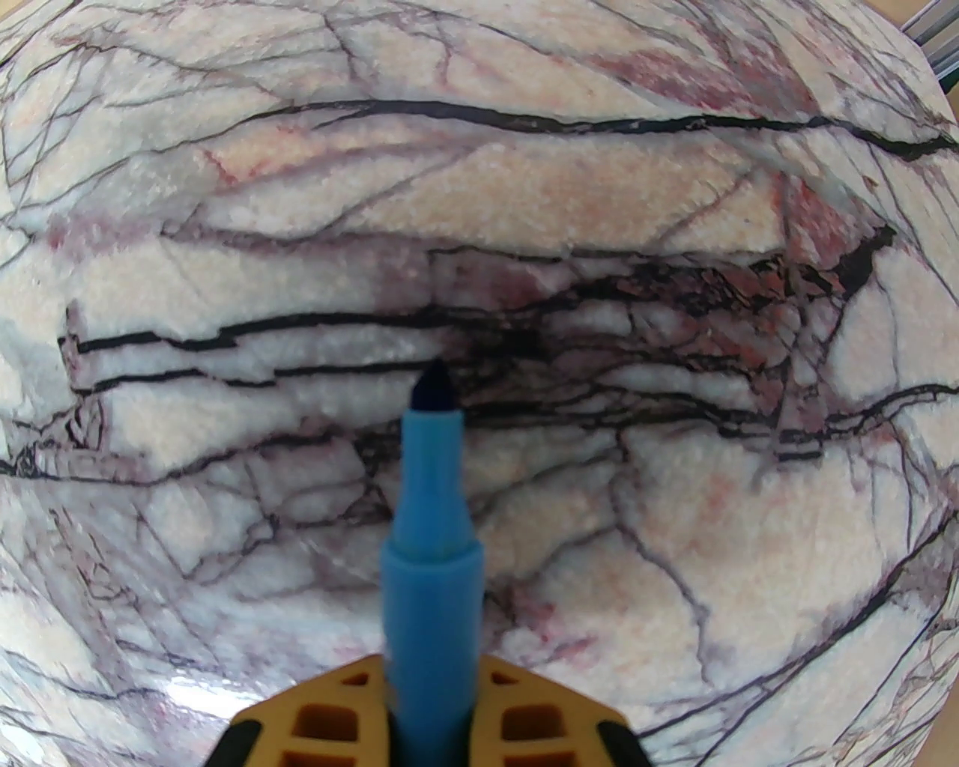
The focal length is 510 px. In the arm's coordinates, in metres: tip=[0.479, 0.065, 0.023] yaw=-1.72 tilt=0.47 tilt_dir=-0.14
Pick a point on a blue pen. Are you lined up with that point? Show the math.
Blue pen: at (430, 539)
Where the gripper would land: (443, 638)
Offset right in the image ≈ -0.002 m
Offset up in the image ≈ 0.028 m
Image right, in the arm's axes = (cos(yaw), sin(yaw)) = (cos(-1.72), sin(-1.72)) = (-0.149, -0.989)
Image up, in the arm's axes = (-sin(yaw), cos(yaw)) = (0.989, -0.149)
Move = offset right * image right + offset up * image up = -0.002 * (-0.149, -0.989) + 0.028 * (0.989, -0.149) = (0.028, -0.002) m
Target = tip + move = (0.479, 0.065) + (0.028, -0.002) = (0.507, 0.063) m
Length of the move = sqrt(0.028^2 + (-0.002)^2) = 0.028 m
Lined up (within 0.02 m)? 0.028 >= 0.02, so no
